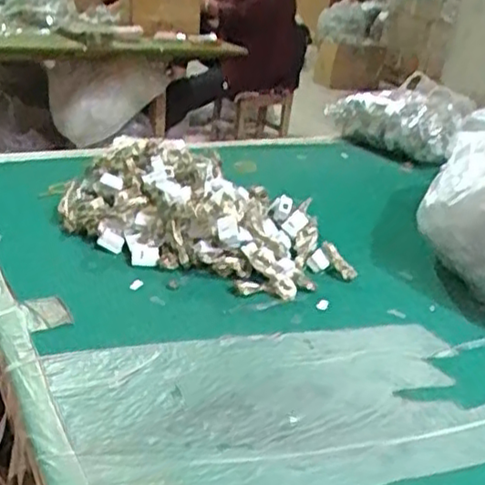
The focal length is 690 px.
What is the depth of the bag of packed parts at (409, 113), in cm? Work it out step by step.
Edges: (332, 102), (444, 162)
True size ≈ 20.8 cm
Size in the image = sqrt((444 - 332)^2 + (162 - 102)^2) = 127 px
Distance = focal length * true size / size in the image = 690 * 20.8 / 127 = 113.0 cm
